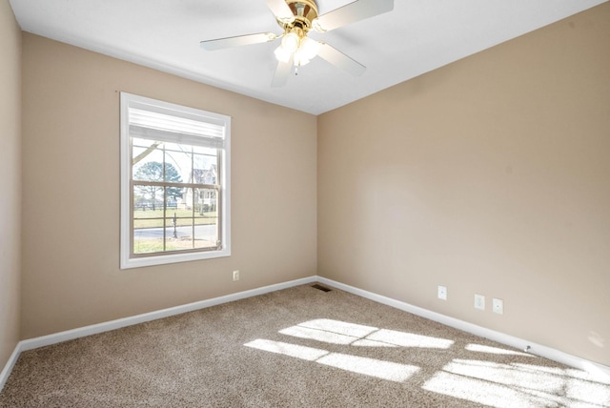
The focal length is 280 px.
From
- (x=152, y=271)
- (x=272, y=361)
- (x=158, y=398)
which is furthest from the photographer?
(x=152, y=271)

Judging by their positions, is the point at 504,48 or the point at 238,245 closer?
the point at 504,48

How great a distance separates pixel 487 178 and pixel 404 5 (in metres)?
1.62

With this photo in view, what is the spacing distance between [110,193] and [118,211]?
7.0 inches

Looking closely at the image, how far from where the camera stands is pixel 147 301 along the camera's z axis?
9.53ft

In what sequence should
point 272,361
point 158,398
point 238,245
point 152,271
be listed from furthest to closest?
point 238,245, point 152,271, point 272,361, point 158,398

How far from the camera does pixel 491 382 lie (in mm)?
1922

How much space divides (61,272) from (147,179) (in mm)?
1100

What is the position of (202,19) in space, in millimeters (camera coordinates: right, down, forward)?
(-785, -1414, 2166)

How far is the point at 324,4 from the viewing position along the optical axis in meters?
1.98

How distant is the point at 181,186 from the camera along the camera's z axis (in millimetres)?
3232

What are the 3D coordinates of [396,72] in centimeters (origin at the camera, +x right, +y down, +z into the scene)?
(98, -140, 301)

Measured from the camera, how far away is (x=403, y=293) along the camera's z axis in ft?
10.6

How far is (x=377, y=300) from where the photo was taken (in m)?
3.50

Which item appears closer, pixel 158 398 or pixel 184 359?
pixel 158 398

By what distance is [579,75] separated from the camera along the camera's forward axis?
6.81 ft

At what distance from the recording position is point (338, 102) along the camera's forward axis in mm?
3879

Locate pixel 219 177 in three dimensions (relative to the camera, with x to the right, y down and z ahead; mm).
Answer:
(-1063, -326, 3520)

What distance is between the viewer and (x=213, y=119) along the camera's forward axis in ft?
11.1

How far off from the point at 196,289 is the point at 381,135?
286 centimetres

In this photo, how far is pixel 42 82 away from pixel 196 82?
135 centimetres

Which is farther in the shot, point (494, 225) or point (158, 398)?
point (494, 225)

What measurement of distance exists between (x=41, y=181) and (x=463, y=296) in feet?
12.9
